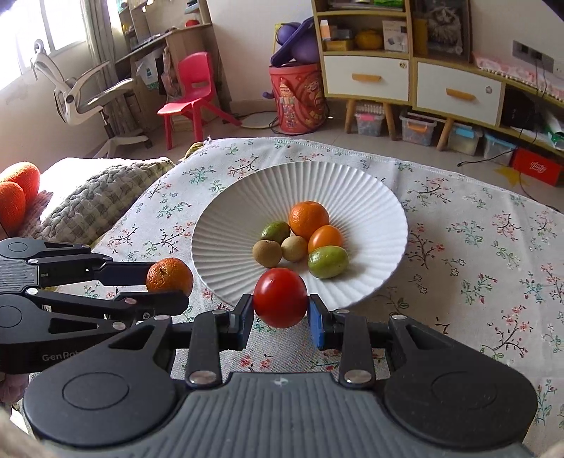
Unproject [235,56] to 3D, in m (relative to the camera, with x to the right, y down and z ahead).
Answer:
(-0.276, -1.130, 1.320)

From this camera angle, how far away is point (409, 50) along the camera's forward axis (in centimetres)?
71.2

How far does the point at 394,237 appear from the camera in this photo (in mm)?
218

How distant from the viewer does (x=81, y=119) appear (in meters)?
1.094

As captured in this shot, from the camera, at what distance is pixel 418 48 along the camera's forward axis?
737mm

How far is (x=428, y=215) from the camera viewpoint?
28.0cm

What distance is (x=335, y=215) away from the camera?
0.281 meters

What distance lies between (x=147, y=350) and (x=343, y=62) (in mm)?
1148

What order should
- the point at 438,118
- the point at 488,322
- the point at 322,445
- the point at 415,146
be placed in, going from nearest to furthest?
the point at 322,445 → the point at 488,322 → the point at 438,118 → the point at 415,146

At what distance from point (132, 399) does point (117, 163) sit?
1.726 ft

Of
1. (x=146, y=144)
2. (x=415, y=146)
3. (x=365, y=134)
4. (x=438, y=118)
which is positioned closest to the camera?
(x=438, y=118)

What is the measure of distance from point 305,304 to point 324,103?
1265 mm

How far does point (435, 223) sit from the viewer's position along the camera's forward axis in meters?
0.270

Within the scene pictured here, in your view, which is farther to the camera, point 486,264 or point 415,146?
point 415,146

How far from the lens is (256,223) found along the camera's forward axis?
0.956 feet

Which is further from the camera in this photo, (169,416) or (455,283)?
(455,283)

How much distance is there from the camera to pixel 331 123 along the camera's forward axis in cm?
123.9

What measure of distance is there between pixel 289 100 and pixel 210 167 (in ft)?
2.951

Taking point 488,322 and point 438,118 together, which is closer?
point 488,322

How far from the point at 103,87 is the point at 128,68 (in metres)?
0.243

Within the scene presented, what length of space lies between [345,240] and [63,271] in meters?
0.248

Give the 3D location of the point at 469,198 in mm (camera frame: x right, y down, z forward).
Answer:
(263, -58, 293)

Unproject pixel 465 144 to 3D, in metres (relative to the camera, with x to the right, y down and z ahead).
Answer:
(0.815, -0.419, 0.883)
